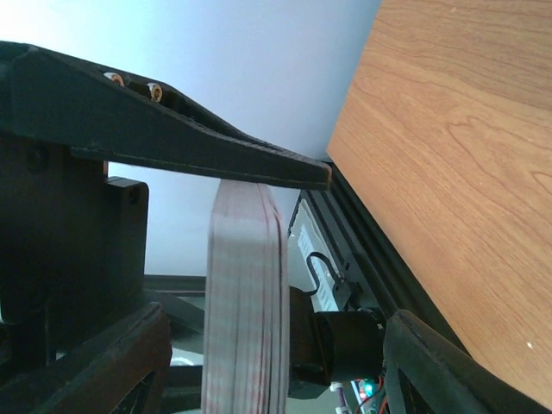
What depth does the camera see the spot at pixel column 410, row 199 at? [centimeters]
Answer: Around 30.8 cm.
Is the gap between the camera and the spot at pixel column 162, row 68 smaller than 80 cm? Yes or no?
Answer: Yes.
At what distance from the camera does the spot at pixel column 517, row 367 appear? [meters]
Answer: Around 0.202 m.
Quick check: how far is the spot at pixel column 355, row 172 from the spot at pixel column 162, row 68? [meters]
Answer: Around 0.275 m.
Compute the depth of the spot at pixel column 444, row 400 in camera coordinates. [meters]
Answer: Around 0.063 m.
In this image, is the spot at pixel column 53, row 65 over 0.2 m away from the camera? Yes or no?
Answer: No.
